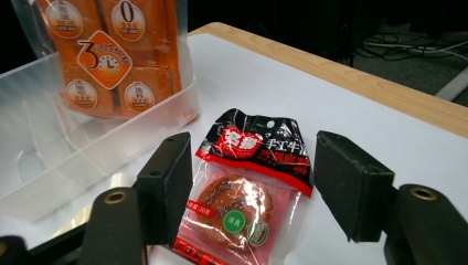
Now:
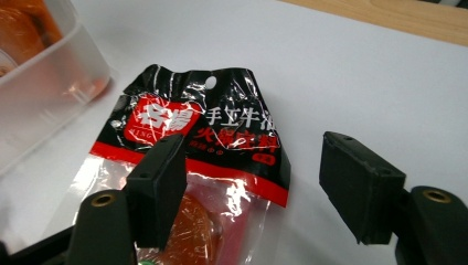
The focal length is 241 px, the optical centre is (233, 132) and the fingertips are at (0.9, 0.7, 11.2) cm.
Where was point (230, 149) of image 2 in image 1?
[280, 163]
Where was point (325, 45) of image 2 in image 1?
[342, 110]
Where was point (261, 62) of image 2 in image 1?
[299, 115]
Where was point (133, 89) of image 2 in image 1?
[221, 121]
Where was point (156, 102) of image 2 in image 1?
[235, 131]
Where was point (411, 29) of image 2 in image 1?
[401, 106]
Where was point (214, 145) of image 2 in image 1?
[271, 159]
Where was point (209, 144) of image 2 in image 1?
[268, 158]
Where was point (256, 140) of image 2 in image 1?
[296, 160]
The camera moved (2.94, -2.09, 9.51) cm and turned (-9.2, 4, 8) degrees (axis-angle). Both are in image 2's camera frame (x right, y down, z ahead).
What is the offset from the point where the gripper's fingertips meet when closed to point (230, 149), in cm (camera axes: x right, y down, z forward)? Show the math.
In image 1: (280, 163)
Lens distortion: small
Corrected for the turn = (280, 163) rotated by (9.2, -4, -8) degrees = (264, 119)
Parallax in x = 264 - 230 = 34 px
Pixels from centre = 264 - 233 = 31 px
Depth = (focal length · move right - pixels from centre · move ahead) / parallax = (241 · 2.94 - 31 · 9.51) / 34 = (708.54 - 294.81) / 34 = 413.73 / 34 = 12.2 cm
Right of the camera = (x - centre x) · depth / focal length = (230 - 233) · 12.2 / 241 = -0.2 cm
Down from the camera = (y - centre y) · depth / focal length = (149 - 132) · 12.2 / 241 = 0.9 cm
Offset = (right, down, depth) - fingertips = (-0.2, 0.9, 12.2) - (0.9, 0.7, 11.2) = (-1.1, 0.2, 1.0) cm
If I closed now, would that point be between the fingertips? maybe
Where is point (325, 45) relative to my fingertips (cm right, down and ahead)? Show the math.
In image 1: (342, 110)
Lens distortion: small
Corrected for the turn = (342, 110) rotated by (9.2, -4, -8) degrees = (319, 57)
Parallax in y = 57 - 45 = 12 px
Pixels from centre = 57 - 132 = -75 px
Depth = (focal length · move down - pixels from centre · move ahead) / parallax = (241 · (-2.09) - (-75) · 9.51) / 12 = (-503.69 - (-713.25)) / 12 = 209.56 / 12 = 17.5 cm
Right of the camera = (x - centre x) · depth / focal length = (325 - 233) · 17.5 / 241 = 6.7 cm
Down from the camera = (y - centre y) · depth / focal length = (45 - 132) · 17.5 / 241 = -6.3 cm
Offset = (right, down, depth) - fingertips = (6.7, -6.3, 17.5) - (0.9, 0.7, 11.2) = (5.8, -7.0, 6.3) cm
If I closed now, would that point be between the fingertips? no
